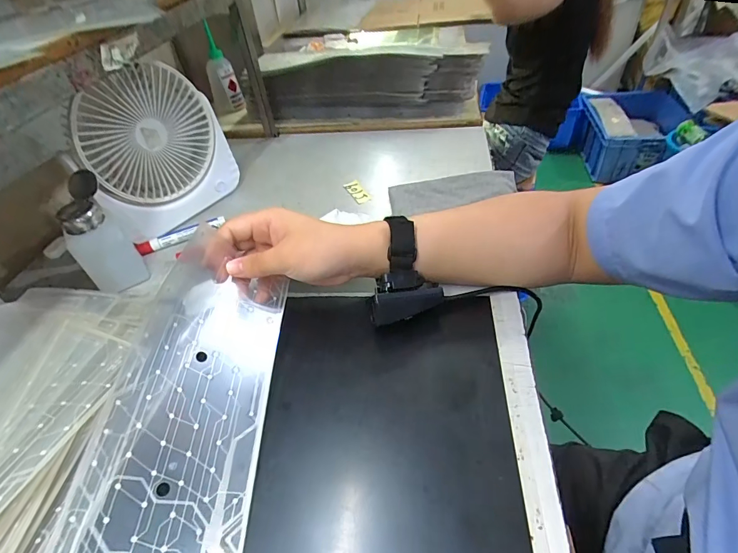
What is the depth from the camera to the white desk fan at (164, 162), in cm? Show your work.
Edges: (117, 71), (187, 221)
Real size parallel to the image plane ≈ 21.4 cm
Size in pixels = √((187 - 117)² + (221 - 71)²) = 166 px
Focal length ≈ 390 px
Depth = focal length · real size / size in pixels = 390 · 21.4 / 166 = 50.3 cm
